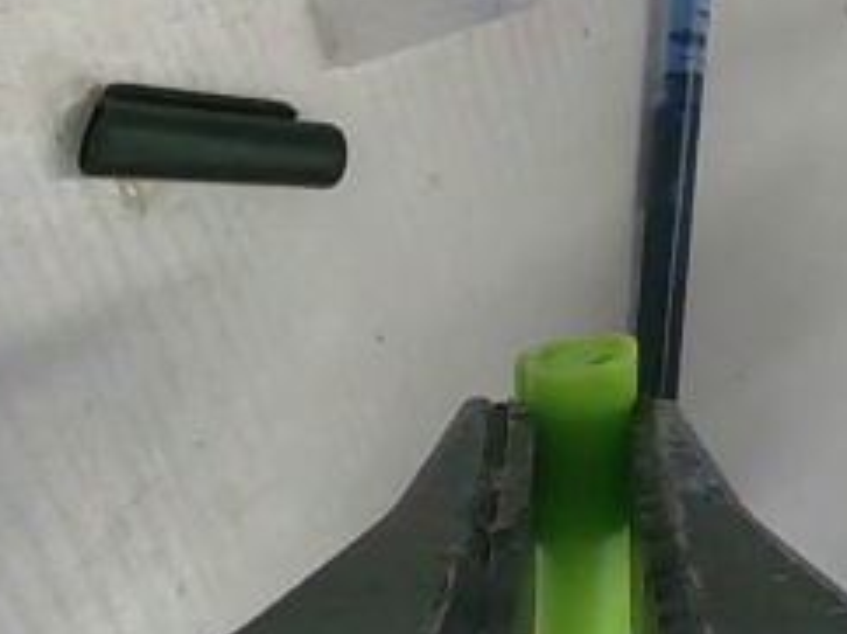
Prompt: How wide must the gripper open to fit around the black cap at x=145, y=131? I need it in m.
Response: 0.013

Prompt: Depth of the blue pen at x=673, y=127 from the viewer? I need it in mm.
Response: 273

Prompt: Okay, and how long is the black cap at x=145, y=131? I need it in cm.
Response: 4.1

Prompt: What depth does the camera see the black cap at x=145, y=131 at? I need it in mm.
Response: 203

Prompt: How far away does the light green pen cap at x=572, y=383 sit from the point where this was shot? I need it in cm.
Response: 13.8

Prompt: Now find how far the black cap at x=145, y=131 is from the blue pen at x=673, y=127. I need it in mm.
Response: 108

